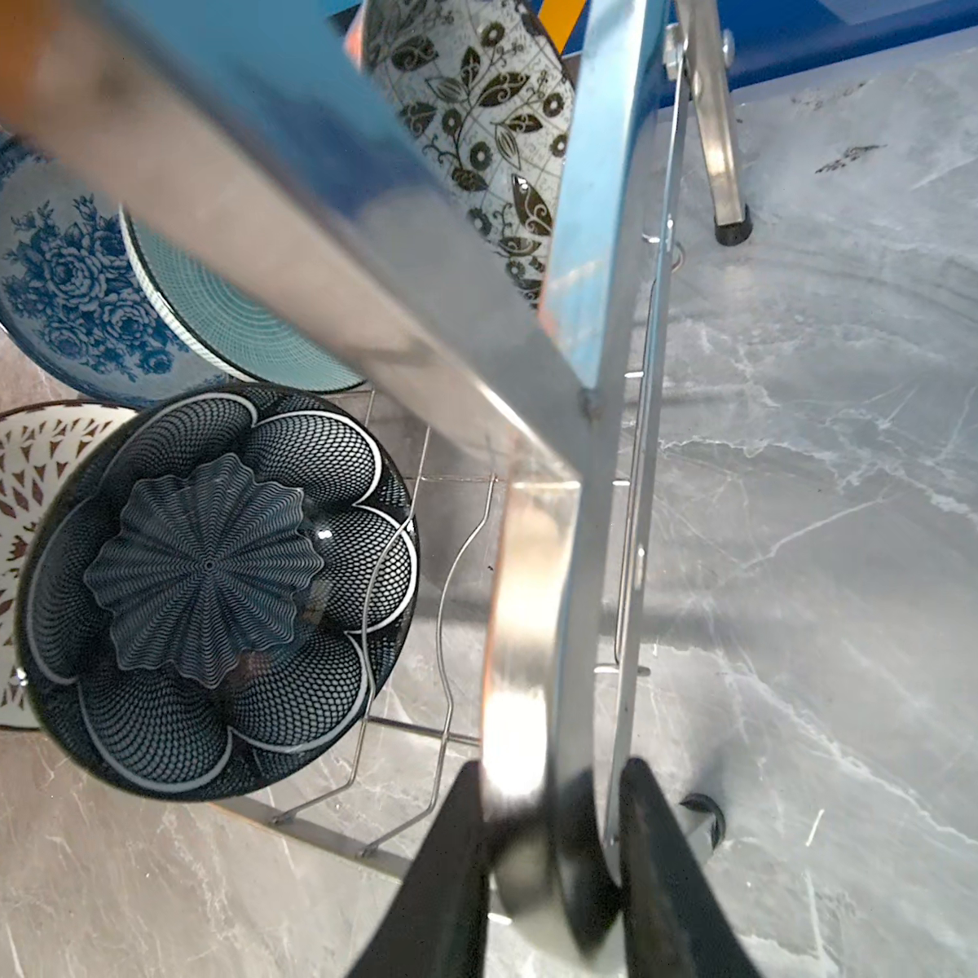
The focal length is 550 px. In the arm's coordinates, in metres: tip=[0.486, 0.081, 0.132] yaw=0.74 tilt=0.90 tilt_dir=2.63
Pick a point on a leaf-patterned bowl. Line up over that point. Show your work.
Leaf-patterned bowl: pixel (460, 59)
Going straight down, the gripper lands at: (558, 790)
Error right in the picture: about -0.040 m
Error up in the picture: about 0.206 m
Picture right, in the arm's axes = (cos(yaw), sin(yaw)) = (cos(0.74), sin(0.74)) = (0.738, 0.674)
Picture up, in the arm's axes = (-sin(yaw), cos(yaw)) = (-0.674, 0.738)
Move = error right * picture right + error up * picture up = -0.040 * (0.738, 0.674) + 0.206 * (-0.674, 0.738) = (-0.168, 0.125) m
Target = tip + move = (0.486, 0.081) + (-0.168, 0.125) = (0.318, 0.206) m
Length of the move = sqrt((-0.168)^2 + 0.125^2) = 0.209 m
Lined up before the move (within 0.02 m)? 0.209 >= 0.02, so no
